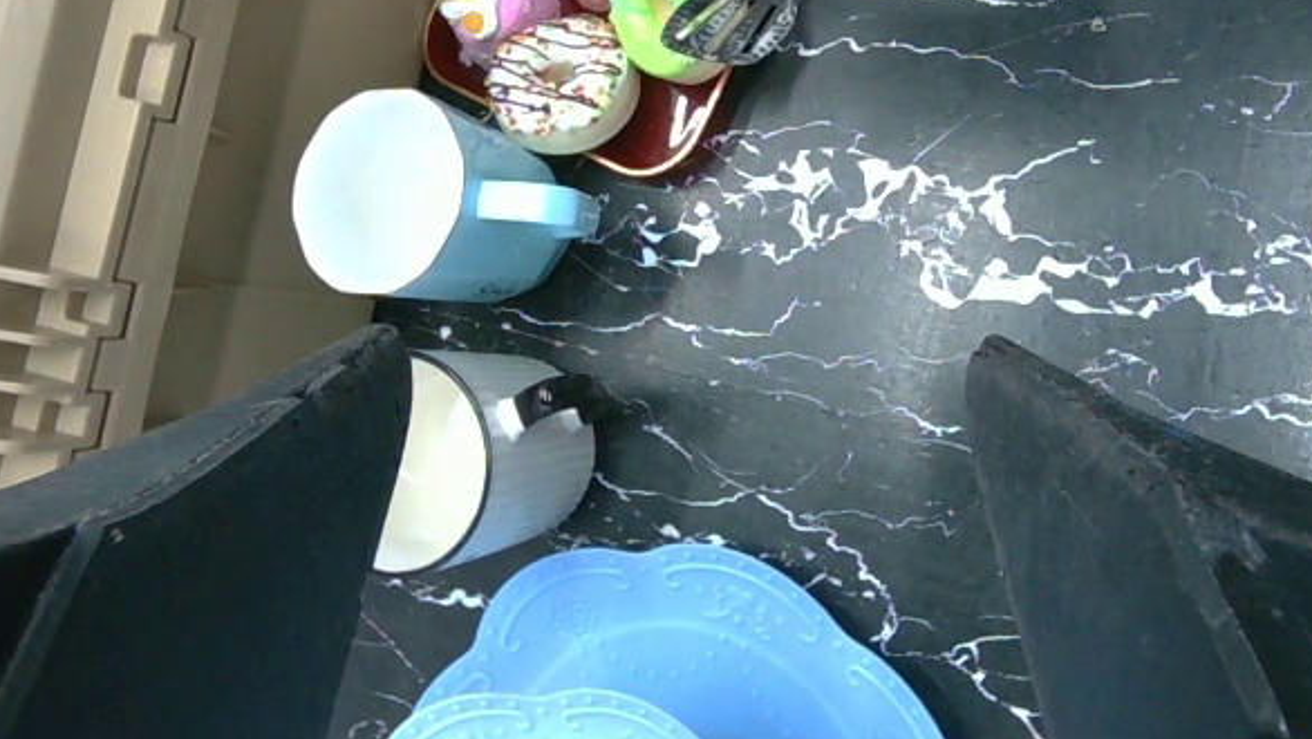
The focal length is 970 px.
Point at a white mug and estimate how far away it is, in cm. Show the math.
Location: (502, 444)
Edge pixels: (481, 556), (518, 357)
Apparent size = √((518 − 481)² + (556 − 357)²) = 202 px
Physical size ≈ 8.3 cm
Depth = focal length × physical size / apparent size = 970 × 8.3 / 202 = 39.9 cm
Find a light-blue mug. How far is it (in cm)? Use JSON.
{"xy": [435, 220], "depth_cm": 37.1}
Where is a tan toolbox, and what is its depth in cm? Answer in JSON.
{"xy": [41, 283], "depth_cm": 31.3}
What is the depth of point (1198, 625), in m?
0.080
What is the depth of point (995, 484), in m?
0.133
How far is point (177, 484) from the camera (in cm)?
8.5
